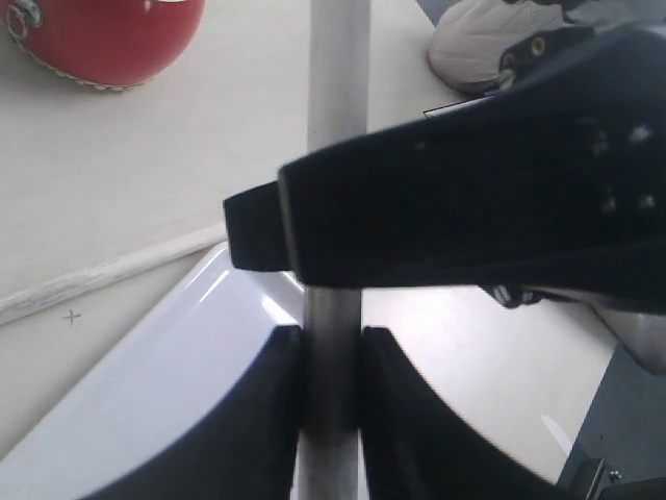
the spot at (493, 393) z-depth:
473mm
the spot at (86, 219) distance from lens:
324mm
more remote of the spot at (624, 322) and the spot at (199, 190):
the spot at (624, 322)
